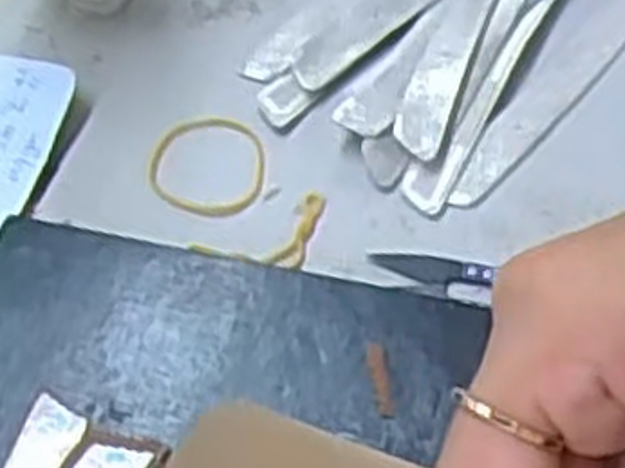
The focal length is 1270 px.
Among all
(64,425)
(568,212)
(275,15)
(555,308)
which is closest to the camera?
(555,308)

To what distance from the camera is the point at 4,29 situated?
1.663 feet

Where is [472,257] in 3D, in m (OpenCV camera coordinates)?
(0.056, 0.008, 0.443)

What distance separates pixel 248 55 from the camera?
49.7cm

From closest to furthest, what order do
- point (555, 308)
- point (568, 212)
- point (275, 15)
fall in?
point (555, 308)
point (568, 212)
point (275, 15)

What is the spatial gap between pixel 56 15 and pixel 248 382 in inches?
7.51

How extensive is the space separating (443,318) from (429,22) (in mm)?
136

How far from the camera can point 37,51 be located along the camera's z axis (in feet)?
1.645

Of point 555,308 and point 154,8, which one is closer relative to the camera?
point 555,308

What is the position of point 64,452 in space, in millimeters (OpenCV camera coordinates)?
(-73, 64, 380)

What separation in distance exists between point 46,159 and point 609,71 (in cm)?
21.7

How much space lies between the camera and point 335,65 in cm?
48.5

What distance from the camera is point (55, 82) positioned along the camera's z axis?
48.1 cm

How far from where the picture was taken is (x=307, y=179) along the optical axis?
1.521ft

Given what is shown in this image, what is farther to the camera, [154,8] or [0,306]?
[154,8]

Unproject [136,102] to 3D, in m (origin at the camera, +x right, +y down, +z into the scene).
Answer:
(-0.067, -0.050, 0.487)

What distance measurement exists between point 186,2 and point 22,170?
0.339ft

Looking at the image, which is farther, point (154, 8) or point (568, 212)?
point (154, 8)

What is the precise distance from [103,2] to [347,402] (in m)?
0.210

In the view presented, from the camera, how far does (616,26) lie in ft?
1.650

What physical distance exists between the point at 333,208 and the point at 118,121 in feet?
0.296

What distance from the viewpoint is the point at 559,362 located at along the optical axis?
0.205 metres

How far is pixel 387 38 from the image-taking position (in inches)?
19.27
